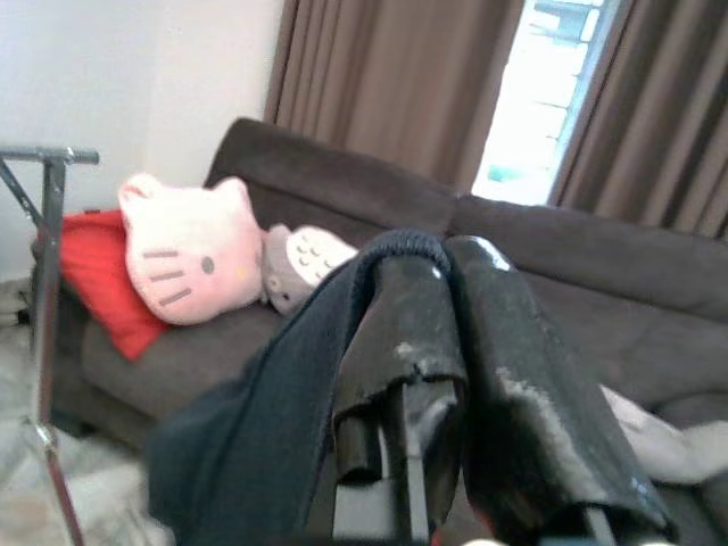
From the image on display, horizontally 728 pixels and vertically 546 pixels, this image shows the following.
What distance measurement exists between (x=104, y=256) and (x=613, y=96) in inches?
59.18

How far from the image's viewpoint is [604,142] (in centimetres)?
146.6

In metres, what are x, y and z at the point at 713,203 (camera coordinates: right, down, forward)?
(1.084, -0.194, 1.414)

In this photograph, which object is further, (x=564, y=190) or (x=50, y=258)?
(x=564, y=190)

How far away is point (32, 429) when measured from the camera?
83.0 centimetres

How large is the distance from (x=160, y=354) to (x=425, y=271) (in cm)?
106.1

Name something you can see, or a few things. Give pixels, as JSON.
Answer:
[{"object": "dark navy garment", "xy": [273, 410]}]

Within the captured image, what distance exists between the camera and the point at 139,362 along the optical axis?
1019mm

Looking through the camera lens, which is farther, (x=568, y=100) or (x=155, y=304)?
(x=568, y=100)

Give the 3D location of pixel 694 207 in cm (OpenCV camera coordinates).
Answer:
(103.1, -18.1, 142.2)

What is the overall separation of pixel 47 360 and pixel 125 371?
23.2cm

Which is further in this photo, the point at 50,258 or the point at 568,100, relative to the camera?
the point at 568,100

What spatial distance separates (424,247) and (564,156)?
5.182 ft

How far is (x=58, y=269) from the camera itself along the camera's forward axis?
0.794 metres

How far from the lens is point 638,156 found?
144.3 cm

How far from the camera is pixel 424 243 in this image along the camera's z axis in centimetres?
8.4

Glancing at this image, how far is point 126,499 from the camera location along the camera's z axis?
3.574ft

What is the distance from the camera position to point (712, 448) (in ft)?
3.013
